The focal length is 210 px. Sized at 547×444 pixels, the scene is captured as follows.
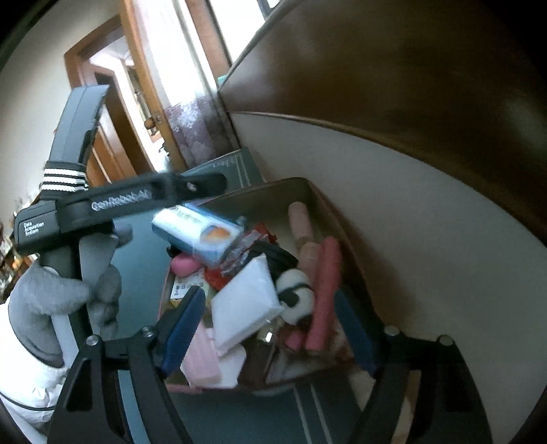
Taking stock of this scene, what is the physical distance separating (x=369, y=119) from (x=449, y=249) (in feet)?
0.26

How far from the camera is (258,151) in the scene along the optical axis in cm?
49.8

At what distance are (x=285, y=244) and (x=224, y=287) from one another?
0.364 feet

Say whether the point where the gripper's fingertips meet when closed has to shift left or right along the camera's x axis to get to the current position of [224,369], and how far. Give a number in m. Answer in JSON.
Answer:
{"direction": "left", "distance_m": 0.035}

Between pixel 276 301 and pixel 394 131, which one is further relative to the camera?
pixel 276 301

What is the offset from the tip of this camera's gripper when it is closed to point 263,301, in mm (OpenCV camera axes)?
(-5, 12, 17)

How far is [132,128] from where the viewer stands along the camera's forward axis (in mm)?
1899

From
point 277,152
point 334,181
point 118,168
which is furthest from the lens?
point 118,168

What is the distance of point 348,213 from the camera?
18.8 centimetres

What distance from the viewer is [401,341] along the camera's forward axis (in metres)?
0.06

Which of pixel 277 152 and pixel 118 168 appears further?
pixel 118 168

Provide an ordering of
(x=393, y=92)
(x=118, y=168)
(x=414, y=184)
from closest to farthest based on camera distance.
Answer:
(x=393, y=92) < (x=414, y=184) < (x=118, y=168)

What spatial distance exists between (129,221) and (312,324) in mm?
536

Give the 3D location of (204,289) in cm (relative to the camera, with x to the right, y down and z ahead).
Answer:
(-6.2, 5.3, 18.8)

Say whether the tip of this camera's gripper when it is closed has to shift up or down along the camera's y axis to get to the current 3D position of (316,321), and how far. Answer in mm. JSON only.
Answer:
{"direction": "down", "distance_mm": 26}

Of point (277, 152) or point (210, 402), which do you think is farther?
point (277, 152)

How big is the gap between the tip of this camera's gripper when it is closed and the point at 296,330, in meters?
0.05

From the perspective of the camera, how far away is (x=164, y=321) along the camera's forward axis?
3.05 inches

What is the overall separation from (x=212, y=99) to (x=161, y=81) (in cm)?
22.9

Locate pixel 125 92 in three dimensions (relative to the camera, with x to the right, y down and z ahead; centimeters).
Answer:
(-186.9, -182.3, 178.1)

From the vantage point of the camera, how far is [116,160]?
123.7 centimetres

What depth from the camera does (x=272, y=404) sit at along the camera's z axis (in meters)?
0.13

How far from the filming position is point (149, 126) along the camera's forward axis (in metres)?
0.69

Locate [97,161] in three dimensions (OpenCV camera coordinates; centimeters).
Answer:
(-130.8, -54.4, 113.5)

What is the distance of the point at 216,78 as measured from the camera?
0.68m

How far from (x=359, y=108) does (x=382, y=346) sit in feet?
0.39
